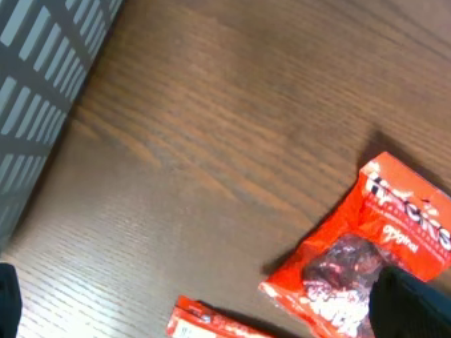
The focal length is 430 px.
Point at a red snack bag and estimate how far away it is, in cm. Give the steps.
Position in the image: (397, 224)
Opposite edges: (312, 330), (435, 188)
Size in pixels = √((435 - 312)² + (330 - 188)²) = 188 px
True size ≈ 15.4 cm
Distance = focal length × true size / size in pixels = 430 × 15.4 / 188 = 35.2 cm
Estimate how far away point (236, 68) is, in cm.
39.2
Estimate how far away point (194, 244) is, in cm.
37.4
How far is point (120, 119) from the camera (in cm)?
38.4
